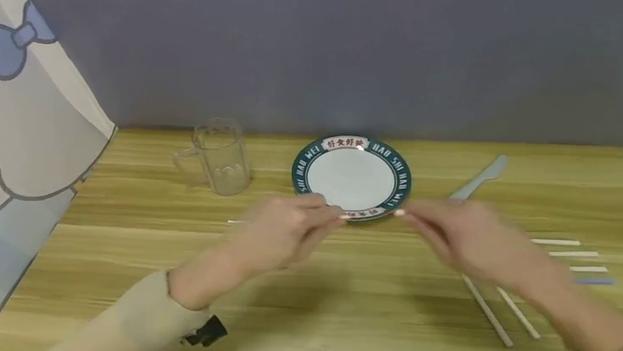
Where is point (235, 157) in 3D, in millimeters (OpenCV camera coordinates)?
(-121, -33, 606)

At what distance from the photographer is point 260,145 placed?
712 mm

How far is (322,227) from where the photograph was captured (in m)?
0.405

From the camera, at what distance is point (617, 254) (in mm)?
585

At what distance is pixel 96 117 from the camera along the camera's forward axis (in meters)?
0.668

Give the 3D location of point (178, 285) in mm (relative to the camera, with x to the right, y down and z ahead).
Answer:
(-123, 111, 367)

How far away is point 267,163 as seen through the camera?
2.279ft

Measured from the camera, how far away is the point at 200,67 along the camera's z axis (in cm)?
69.7

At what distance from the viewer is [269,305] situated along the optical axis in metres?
0.520

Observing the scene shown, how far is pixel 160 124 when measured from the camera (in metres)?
0.752

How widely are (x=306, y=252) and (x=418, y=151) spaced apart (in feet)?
1.283

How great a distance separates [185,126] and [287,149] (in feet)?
0.718

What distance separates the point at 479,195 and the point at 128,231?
0.557 meters

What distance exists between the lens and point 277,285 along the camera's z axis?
0.538 m

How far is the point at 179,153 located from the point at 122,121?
0.254 m

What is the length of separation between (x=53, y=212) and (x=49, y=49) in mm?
286

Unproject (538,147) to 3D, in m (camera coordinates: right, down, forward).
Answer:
(0.428, -0.061, 0.737)

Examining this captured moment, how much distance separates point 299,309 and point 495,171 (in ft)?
1.367
